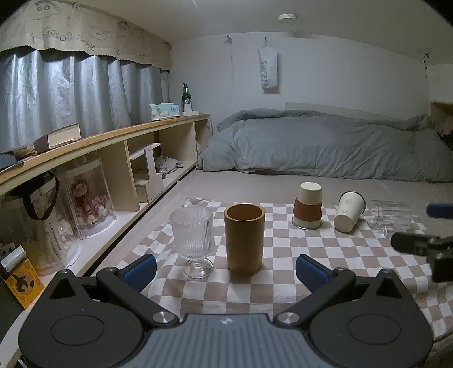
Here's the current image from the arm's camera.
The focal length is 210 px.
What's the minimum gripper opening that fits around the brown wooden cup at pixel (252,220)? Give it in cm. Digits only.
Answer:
6.5
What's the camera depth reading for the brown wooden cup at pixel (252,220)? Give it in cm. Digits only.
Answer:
33.3
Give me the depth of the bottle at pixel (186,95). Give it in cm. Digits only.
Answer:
137.8
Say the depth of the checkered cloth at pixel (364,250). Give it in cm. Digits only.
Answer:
40.8
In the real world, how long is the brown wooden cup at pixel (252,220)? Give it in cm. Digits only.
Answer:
13.4
